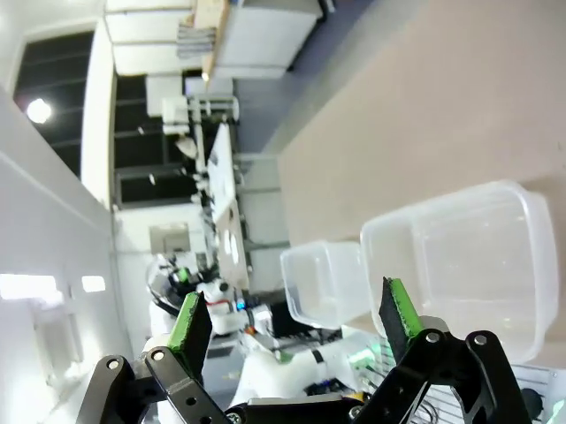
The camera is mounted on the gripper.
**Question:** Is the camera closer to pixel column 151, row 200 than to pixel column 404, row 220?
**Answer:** no

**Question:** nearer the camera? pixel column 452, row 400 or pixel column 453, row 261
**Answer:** Pixel column 453, row 261, by the look of it.

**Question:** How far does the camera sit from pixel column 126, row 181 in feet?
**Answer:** Depth: 14 ft.

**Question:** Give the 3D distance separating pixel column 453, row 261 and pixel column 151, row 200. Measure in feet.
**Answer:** Somewhere around 15 ft.

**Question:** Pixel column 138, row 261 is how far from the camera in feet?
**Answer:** Its depth is about 14 ft.

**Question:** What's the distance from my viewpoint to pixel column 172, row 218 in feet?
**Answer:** 15 ft or so.

